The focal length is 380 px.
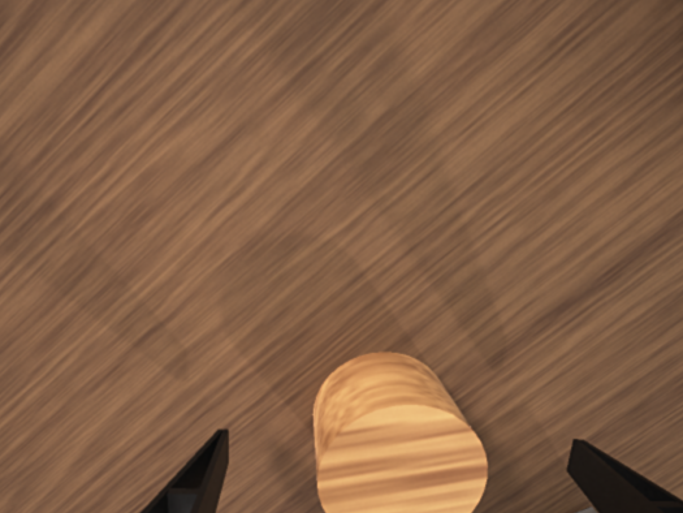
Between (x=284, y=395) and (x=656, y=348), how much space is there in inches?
4.92

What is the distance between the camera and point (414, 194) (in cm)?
11.3

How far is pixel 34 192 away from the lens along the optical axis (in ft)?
0.33

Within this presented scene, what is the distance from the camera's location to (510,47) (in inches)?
4.20

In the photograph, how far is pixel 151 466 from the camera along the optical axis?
0.405 feet

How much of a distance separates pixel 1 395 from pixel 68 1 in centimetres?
11.8

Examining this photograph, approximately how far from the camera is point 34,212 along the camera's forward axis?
0.10 metres

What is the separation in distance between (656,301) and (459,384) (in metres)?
0.07

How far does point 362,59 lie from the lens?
0.10m

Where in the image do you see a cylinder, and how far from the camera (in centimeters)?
(394, 452), 9.9 centimeters

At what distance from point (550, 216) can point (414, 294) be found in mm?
47

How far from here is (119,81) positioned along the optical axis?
0.10 m

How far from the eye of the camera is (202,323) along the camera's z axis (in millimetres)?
114

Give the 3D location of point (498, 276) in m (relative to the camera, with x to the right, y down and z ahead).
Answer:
(0.049, 0.007, 0.122)

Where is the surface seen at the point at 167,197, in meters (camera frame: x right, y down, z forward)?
(-0.050, -0.017, 0.105)
